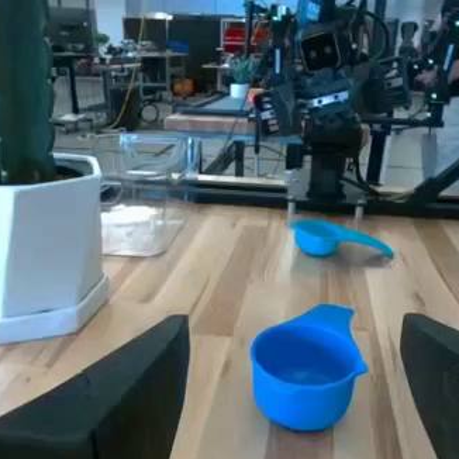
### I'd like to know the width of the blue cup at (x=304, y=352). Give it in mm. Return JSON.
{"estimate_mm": 75}

